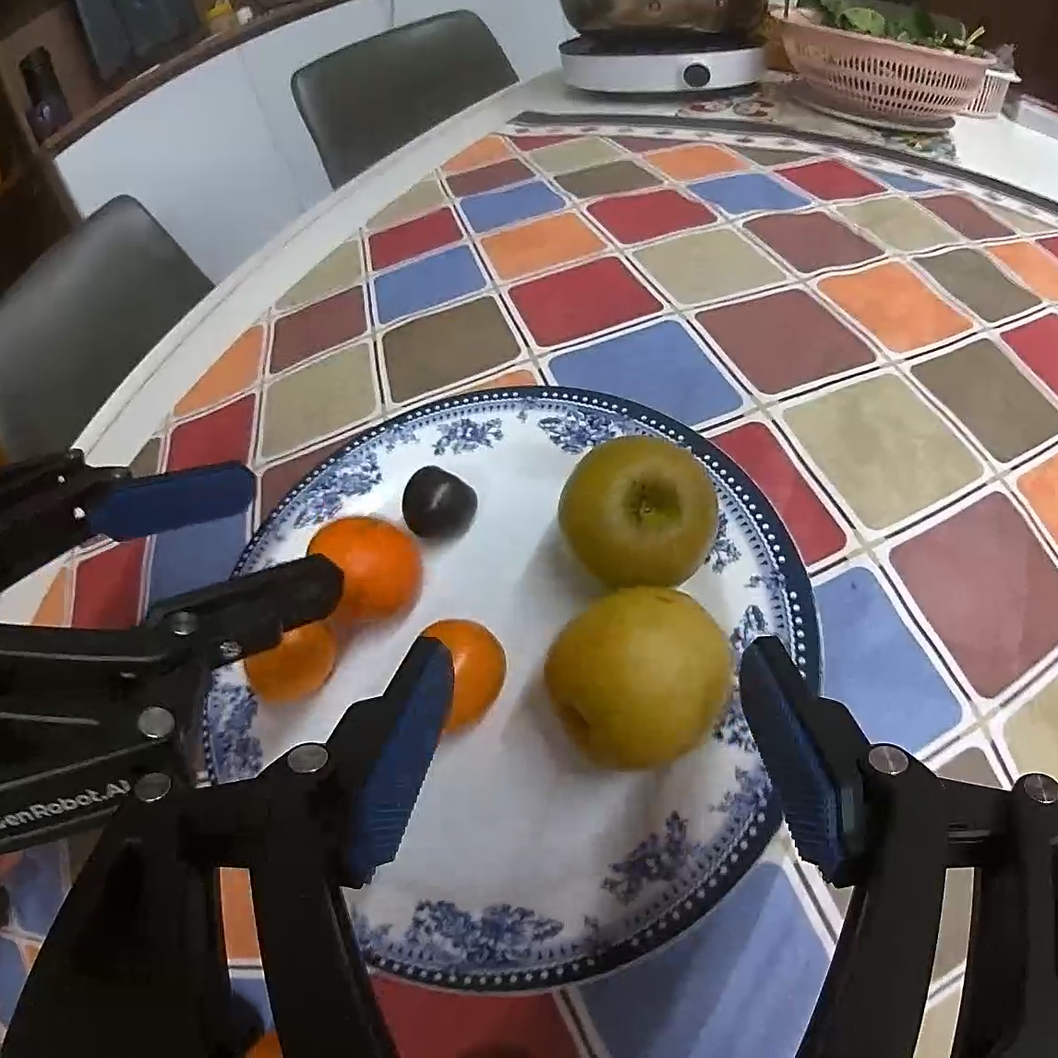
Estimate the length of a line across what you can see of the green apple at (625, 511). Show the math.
Real span ≈ 4.6 cm
Opposite edges: (558, 511), (717, 511)
Apparent span = 717 - 558 = 159 px
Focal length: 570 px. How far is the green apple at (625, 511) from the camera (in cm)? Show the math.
Distance from the camera = focal length * real span / apparent span = 570 * 4.6 / 159 = 16.5 cm
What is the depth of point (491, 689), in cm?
15.4
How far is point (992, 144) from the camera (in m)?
0.431
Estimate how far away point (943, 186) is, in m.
0.353
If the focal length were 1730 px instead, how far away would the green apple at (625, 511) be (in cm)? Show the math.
Distance from the camera = focal length * real span / apparent span = 1730 * 4.6 / 159 = 50.1 cm
